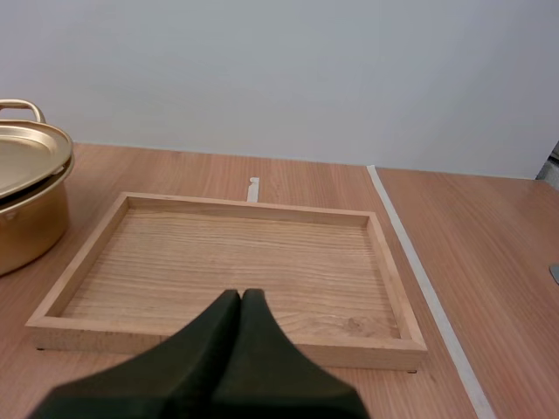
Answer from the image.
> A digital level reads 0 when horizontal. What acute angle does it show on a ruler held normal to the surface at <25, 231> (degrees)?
14
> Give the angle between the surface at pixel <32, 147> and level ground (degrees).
4
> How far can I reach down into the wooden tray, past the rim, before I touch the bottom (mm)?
16
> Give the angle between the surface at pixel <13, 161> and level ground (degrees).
8
